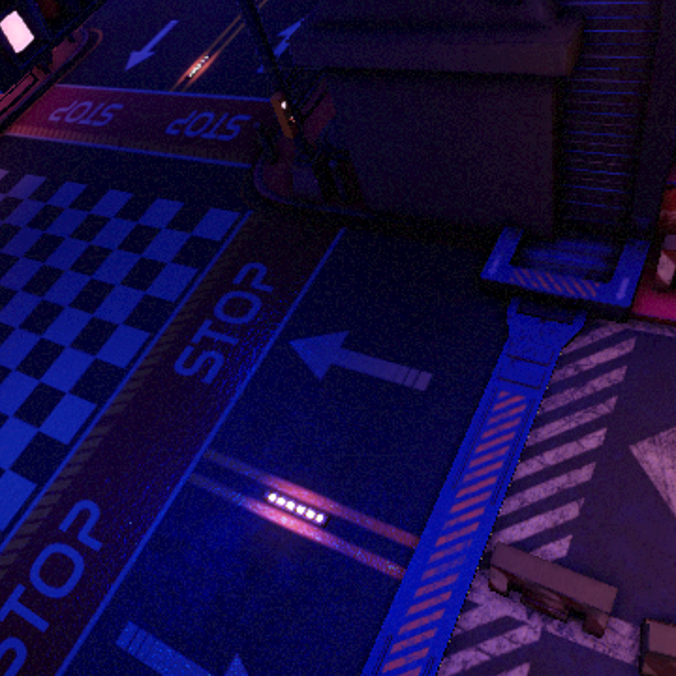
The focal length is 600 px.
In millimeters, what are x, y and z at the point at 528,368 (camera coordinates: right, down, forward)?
(3120, 528, 9731)

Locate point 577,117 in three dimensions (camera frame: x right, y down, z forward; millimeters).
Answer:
(3651, -3337, 9187)

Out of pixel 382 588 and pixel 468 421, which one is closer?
pixel 382 588

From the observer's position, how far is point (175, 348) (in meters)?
12.4

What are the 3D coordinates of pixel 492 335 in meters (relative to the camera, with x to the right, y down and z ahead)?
(2.70, -0.03, 10.40)

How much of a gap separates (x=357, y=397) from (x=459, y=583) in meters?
3.55

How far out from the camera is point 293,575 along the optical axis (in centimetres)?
889

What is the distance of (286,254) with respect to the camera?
1309cm

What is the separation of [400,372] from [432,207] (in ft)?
11.4

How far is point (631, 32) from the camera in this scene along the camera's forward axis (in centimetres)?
788

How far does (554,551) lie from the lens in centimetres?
807

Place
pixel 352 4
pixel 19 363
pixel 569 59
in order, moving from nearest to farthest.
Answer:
pixel 569 59, pixel 352 4, pixel 19 363

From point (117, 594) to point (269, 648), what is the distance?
2.81 metres

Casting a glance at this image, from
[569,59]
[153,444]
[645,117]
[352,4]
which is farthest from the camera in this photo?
[153,444]

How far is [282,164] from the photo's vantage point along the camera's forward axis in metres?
14.7

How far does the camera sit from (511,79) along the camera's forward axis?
8.80 m

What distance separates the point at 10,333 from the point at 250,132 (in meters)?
7.82

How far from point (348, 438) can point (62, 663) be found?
5545 mm

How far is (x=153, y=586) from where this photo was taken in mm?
9431

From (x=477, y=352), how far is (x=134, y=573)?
6.75 metres

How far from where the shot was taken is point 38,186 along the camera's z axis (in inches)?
697

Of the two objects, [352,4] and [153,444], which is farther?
[153,444]

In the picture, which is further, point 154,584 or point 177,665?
point 154,584
